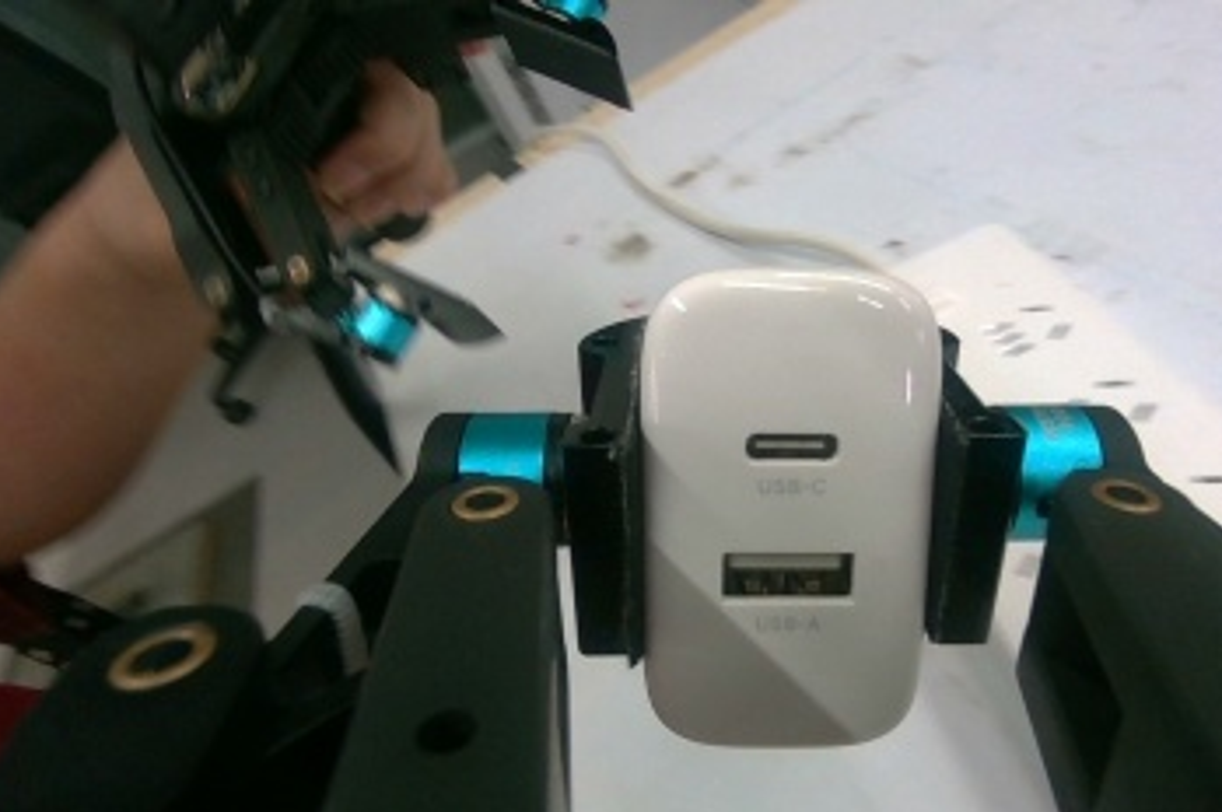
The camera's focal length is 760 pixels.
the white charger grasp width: 3.4 cm.
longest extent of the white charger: 5.8 cm.
